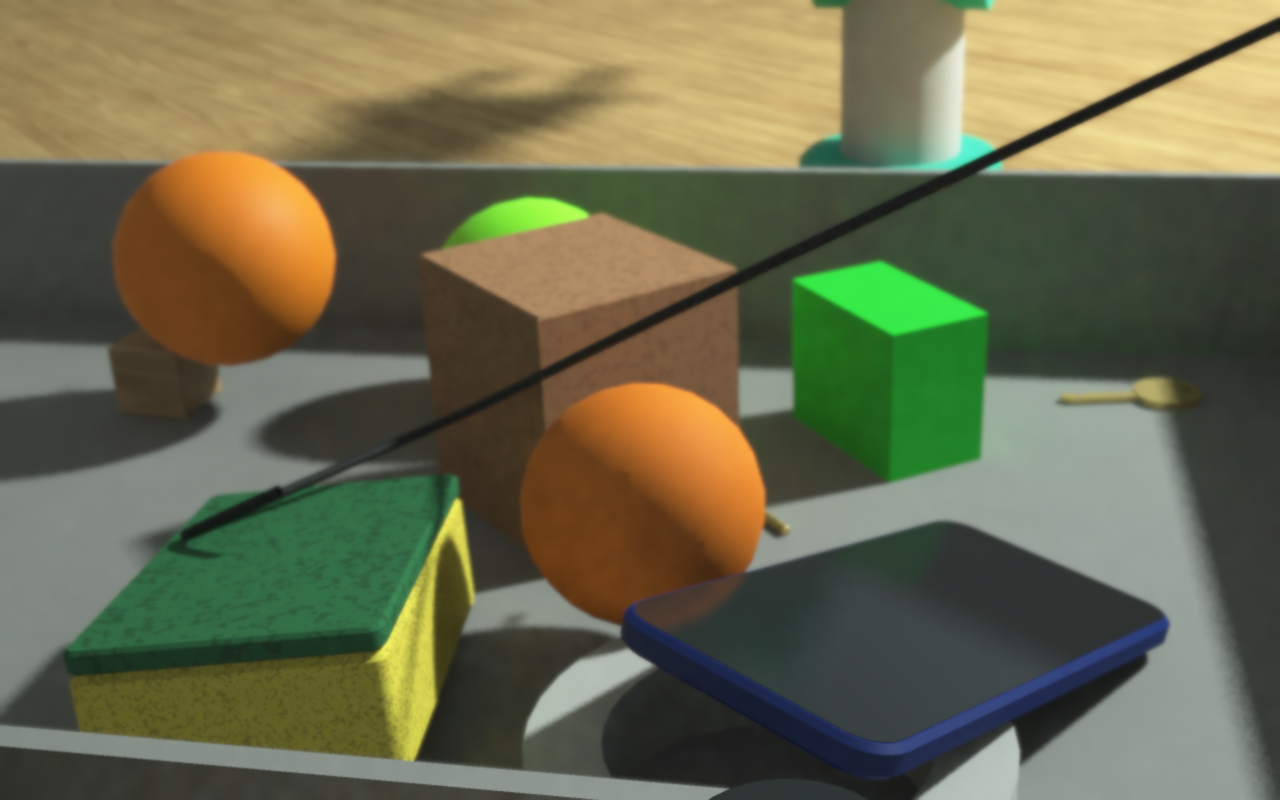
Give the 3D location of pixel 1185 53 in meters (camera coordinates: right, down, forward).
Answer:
(0.397, -0.252, 1.150)

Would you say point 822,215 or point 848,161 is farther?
point 848,161

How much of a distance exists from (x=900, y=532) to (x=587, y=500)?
0.101m

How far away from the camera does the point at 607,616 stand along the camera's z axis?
0.409 metres

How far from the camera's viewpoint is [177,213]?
0.548 meters

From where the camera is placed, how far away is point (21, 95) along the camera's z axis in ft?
3.879

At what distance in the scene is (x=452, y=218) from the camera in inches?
25.83

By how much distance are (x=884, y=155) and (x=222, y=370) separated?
33.3 cm

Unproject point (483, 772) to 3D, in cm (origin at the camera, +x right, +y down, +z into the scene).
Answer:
(-2.7, 6.4, 27.3)

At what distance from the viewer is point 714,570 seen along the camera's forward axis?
0.400 metres

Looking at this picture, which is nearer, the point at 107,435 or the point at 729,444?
the point at 729,444

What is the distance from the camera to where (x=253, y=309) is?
556 mm

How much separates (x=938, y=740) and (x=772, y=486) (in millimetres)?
207

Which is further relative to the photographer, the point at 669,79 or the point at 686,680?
the point at 669,79

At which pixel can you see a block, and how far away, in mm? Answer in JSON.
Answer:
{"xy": [889, 369], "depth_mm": 513}

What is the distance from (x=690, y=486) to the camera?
1.287ft

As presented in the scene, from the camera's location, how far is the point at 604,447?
1.296 feet

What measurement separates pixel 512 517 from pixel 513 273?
0.076m
